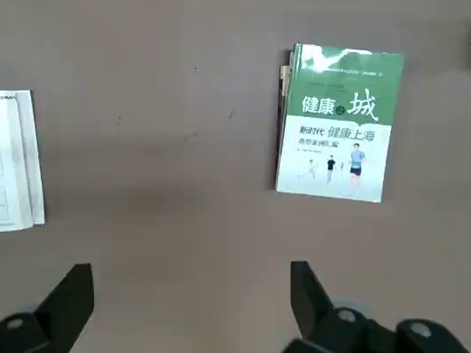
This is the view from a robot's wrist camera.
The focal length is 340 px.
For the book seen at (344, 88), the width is 17 cm.
